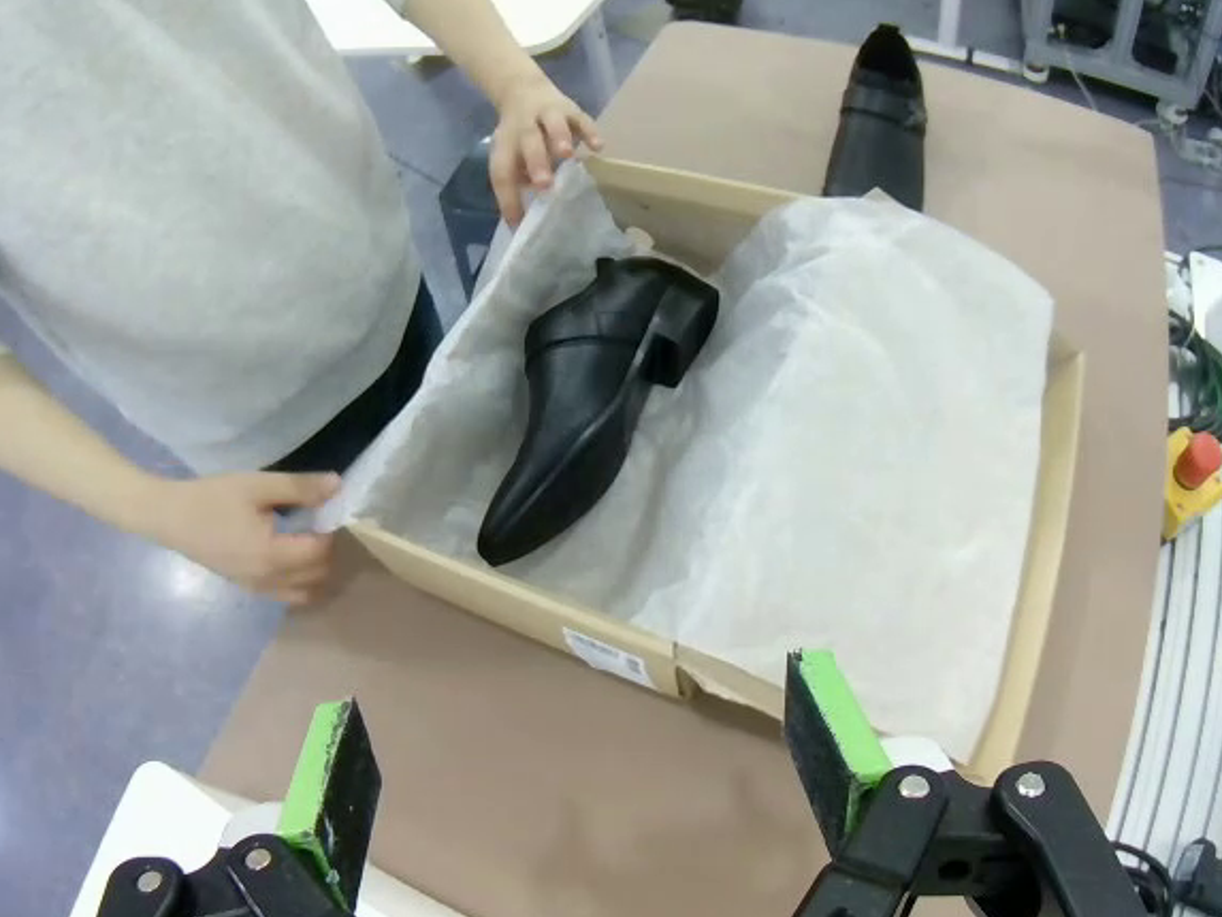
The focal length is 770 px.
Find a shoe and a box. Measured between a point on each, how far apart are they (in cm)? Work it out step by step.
Shoe: pixel (628, 335), depth: about 49.9 cm
Box: pixel (698, 216), depth: about 57.1 cm
Gap across the image: about 12.1 cm
Depth gap = 57.1 - 49.9 = 7.2 cm
Total distance = sqrt(gap across the image^2 + depth gap^2) = sqrt(12.1^2 + 7.2^2) = 14.1 cm
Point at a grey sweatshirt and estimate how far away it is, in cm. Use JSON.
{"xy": [129, 137], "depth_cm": 43.5}
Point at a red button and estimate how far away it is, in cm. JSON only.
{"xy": [1199, 461], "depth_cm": 48.8}
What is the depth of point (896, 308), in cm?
46.7
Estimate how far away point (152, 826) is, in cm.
34.6
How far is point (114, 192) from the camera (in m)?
0.45
